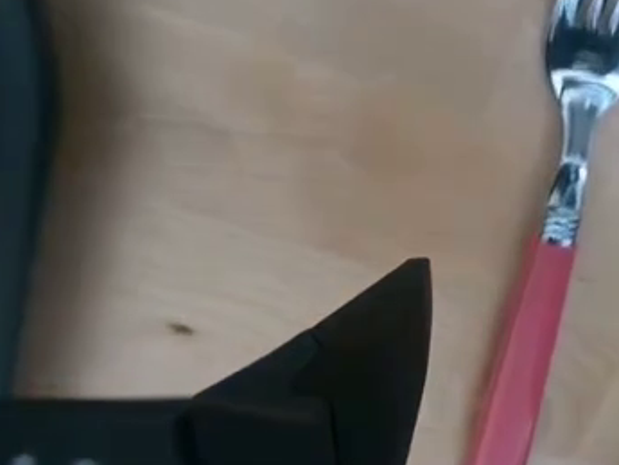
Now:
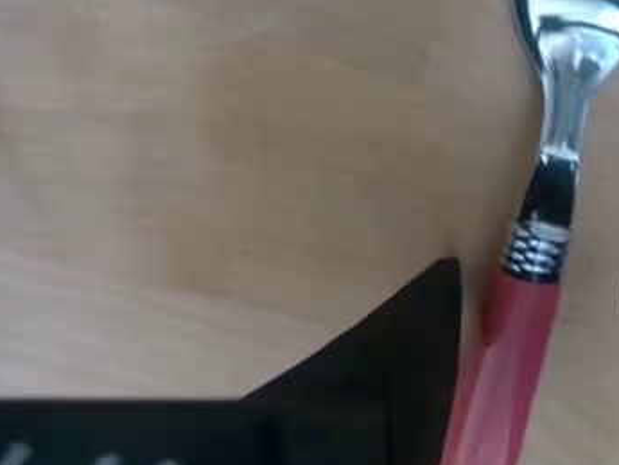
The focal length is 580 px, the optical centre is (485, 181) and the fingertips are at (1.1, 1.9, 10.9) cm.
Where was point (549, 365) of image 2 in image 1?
[567, 313]
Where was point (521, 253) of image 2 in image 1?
[548, 226]
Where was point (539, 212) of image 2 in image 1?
[559, 199]
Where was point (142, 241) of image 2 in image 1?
[309, 217]
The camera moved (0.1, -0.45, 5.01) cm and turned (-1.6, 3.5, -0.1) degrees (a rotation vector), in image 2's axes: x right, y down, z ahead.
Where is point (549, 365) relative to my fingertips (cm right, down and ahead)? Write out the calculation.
Same point in image 1: (567, 313)
Lens distortion: small
With the camera's turn undone = (567, 313) rotated by (1.6, -3.5, 0.1) degrees = (531, 295)
Disparity in y = 295 - 365 = -70 px
Pixels from centre = 295 - 181 = 114 px
Depth = (focal length * move down - pixels from centre * move ahead) / disparity = (580 * (-0.45) - 114 * 5.01) / (-70) = (-261 - 571.14) / (-70) = -832.14 / (-70) = 11.9 cm
Right of the camera = (x - centre x) * depth / focal length = (549 - 485) * 11.9 / 580 = 1.3 cm
Down from the camera = (y - centre y) * depth / focal length = (365 - 181) * 11.9 / 580 = 3.8 cm
Offset = (right, down, depth) - fingertips = (1.3, 3.8, 11.9) - (1.1, 1.9, 10.9) = (0.2, 1.9, 1.0) cm
Between the fingers? no
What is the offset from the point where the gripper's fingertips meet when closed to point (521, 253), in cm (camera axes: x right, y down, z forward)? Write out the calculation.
Same point in image 1: (548, 226)
Lens distortion: small
With the camera's turn undone = (548, 226) rotated by (1.6, -3.5, 0.1) degrees = (512, 210)
Disparity in y = 210 - 253 = -43 px
Pixels from centre = 210 - 181 = 29 px
Depth = (focal length * move down - pixels from centre * move ahead) / disparity = (580 * (-0.45) - 29 * 5.01) / (-43) = (-261 - 145.29) / (-43) = -406.29 / (-43) = 9.4 cm
Right of the camera = (x - centre x) * depth / focal length = (521 - 485) * 9.4 / 580 = 0.6 cm
Down from the camera = (y - centre y) * depth / focal length = (253 - 181) * 9.4 / 580 = 1.2 cm
Offset = (right, down, depth) - fingertips = (0.6, 1.2, 9.4) - (1.1, 1.9, 10.9) = (-0.5, -0.7, -1.5) cm
Between the fingers? maybe
